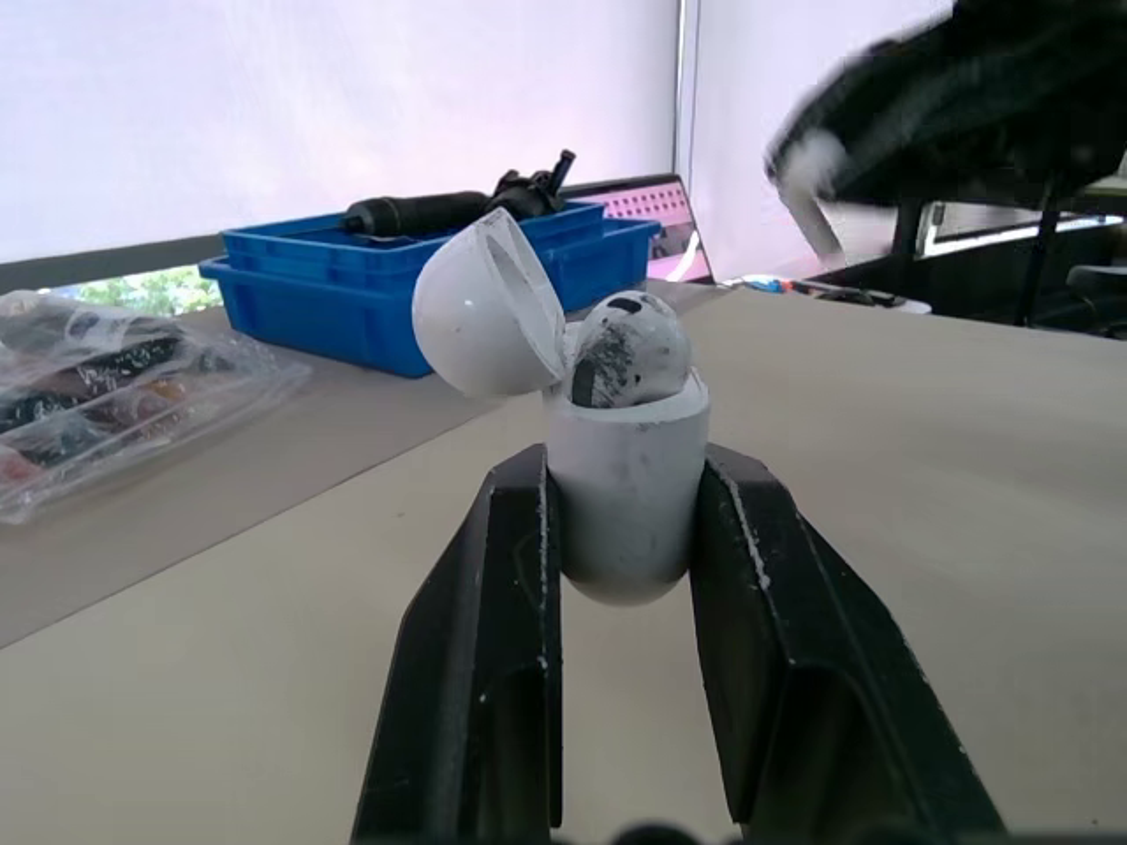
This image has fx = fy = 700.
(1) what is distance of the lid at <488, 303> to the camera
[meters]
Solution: The distance from the camera to the lid at <488, 303> is 0.073 m.
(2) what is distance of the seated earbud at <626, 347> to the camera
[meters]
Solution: The distance from the camera to the seated earbud at <626, 347> is 0.078 m.
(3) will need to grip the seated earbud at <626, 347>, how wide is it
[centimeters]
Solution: In reality, the seated earbud at <626, 347> is 1.3 cm wide.
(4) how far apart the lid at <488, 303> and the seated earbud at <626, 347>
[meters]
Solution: Going straight from the lid at <488, 303> to the seated earbud at <626, 347> covers 0.016 m.
